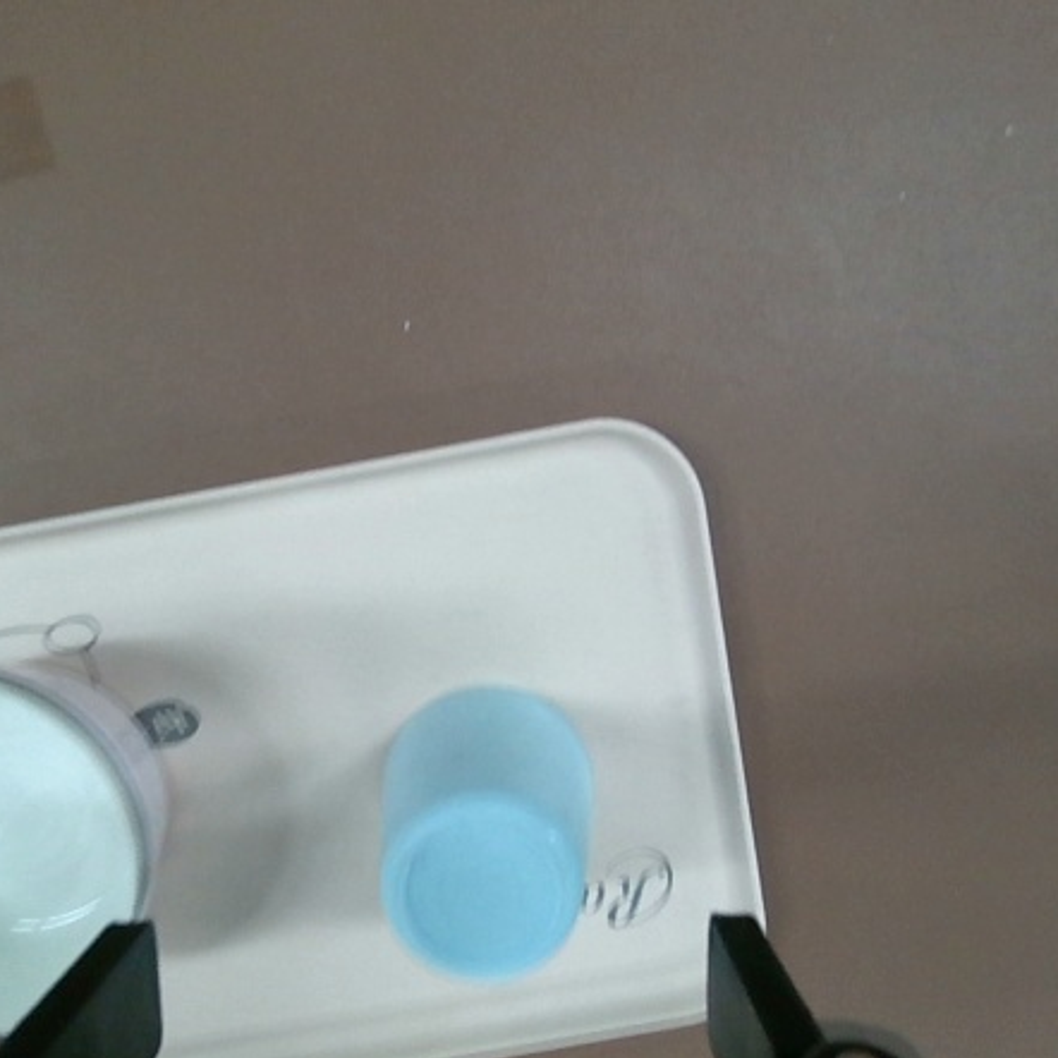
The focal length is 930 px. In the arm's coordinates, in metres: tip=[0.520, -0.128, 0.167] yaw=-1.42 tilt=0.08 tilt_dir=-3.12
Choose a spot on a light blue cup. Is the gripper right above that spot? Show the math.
Light blue cup: at (491, 779)
Going straight down, the gripper lands at: (471, 682)
Offset right in the picture ≈ 0.008 m
Offset up in the picture ≈ -0.010 m
Picture right, in the arm's axes = (cos(yaw), sin(yaw)) = (cos(-1.42), sin(-1.42)) = (0.150, -0.989)
Picture up, in the arm's axes = (-sin(yaw), cos(yaw)) = (0.989, 0.150)
Move = offset right × picture right + offset up × picture up = 0.008 × (0.150, -0.989) + (-0.010) × (0.989, 0.150) = (-0.009, -0.009) m
New position = tip + move = (0.520, -0.128) + (-0.009, -0.009) = (0.511, -0.137) m
Distance to move = √((-0.009)² + (-0.009)²) = 0.013 m
Lined up (within 0.02 m)? 0.013 < 0.02, so yes
